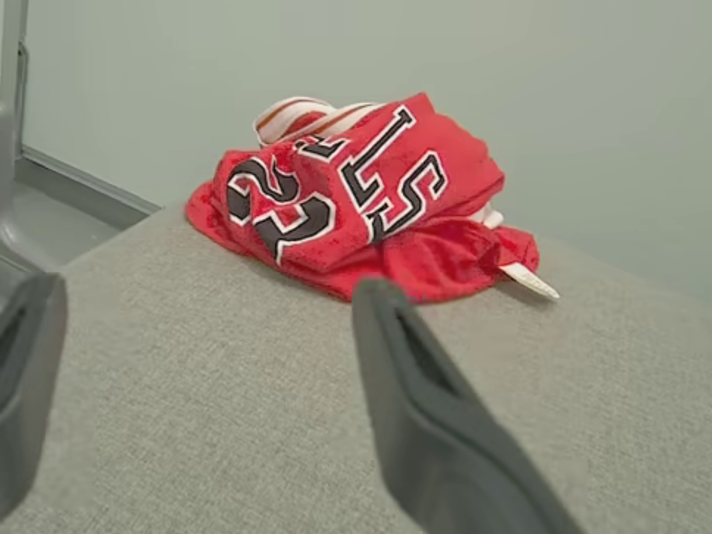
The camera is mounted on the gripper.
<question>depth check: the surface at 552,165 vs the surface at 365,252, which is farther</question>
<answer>The surface at 552,165.</answer>
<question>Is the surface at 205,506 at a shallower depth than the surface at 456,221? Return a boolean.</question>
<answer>True</answer>
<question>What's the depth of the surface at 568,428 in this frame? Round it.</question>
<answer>14 in.</answer>
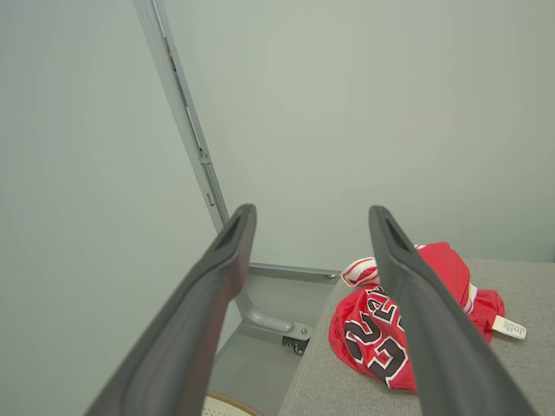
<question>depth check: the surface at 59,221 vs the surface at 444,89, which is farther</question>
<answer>The surface at 444,89.</answer>
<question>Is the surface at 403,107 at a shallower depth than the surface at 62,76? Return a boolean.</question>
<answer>False</answer>
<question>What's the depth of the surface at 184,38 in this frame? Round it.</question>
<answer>31 in.</answer>
